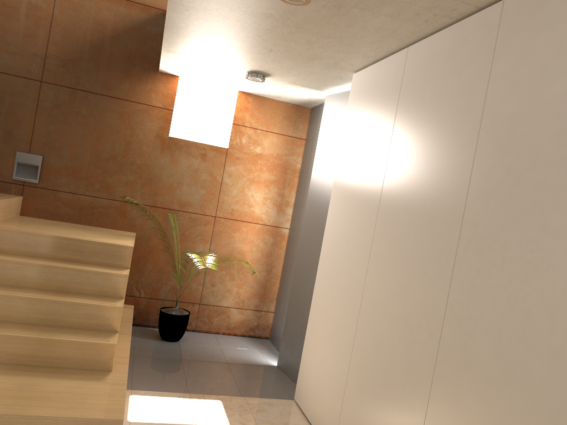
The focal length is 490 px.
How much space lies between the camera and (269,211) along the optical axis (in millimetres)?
5201

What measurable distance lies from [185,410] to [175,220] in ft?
6.81

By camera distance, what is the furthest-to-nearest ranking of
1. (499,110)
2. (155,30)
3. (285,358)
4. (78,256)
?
(155,30), (285,358), (78,256), (499,110)

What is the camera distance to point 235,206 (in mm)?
5100

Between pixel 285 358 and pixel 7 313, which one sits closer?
pixel 7 313

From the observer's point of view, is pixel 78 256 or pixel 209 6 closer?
pixel 209 6

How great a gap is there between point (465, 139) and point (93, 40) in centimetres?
379

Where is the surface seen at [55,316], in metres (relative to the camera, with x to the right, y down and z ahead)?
(-1.54, 0.70, 3.30)

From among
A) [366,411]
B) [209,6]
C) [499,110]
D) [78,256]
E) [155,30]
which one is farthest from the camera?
[155,30]

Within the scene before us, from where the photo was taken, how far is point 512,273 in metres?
1.80

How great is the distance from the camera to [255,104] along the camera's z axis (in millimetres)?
5082

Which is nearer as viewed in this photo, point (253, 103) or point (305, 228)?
point (305, 228)

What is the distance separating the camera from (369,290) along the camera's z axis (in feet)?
9.31

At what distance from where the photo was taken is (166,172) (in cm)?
489

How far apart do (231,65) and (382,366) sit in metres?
2.70

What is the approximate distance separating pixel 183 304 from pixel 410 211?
313 cm

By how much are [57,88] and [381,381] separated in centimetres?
388

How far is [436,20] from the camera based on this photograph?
248 centimetres

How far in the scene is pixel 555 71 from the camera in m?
1.77

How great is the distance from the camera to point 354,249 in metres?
3.12

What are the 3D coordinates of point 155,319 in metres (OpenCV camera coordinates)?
(-1.29, 1.08, 4.96)

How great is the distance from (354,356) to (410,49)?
182cm

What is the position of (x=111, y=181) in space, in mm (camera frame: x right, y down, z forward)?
(-1665, -298, 4755)
